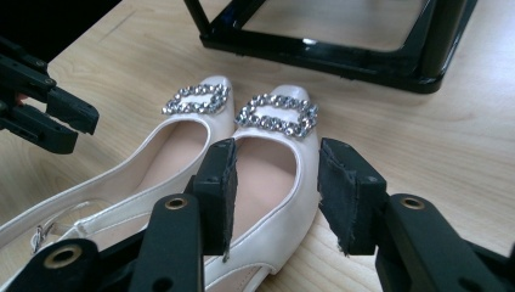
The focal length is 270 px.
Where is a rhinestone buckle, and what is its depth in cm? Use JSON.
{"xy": [295, 130], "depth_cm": 17.6}
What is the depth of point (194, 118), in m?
0.204
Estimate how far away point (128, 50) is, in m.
0.395
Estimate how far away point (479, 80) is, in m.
0.202
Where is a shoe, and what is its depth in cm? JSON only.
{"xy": [152, 175], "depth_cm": 23.2}
